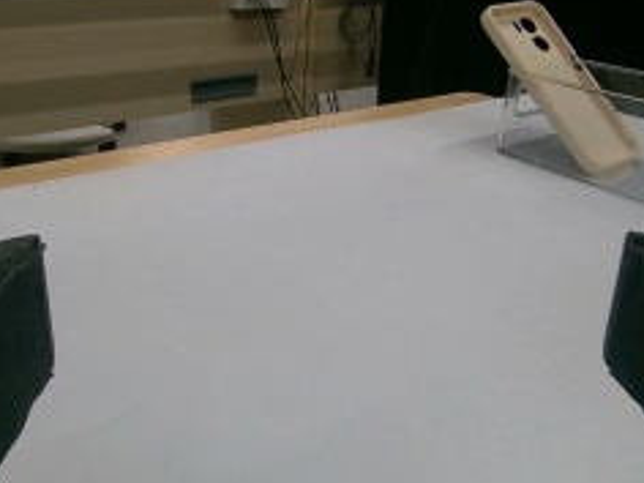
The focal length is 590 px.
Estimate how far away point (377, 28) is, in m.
1.83
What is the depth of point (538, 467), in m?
0.21
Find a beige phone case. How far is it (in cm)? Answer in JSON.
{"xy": [519, 28], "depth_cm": 52.7}
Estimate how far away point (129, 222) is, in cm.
38.2
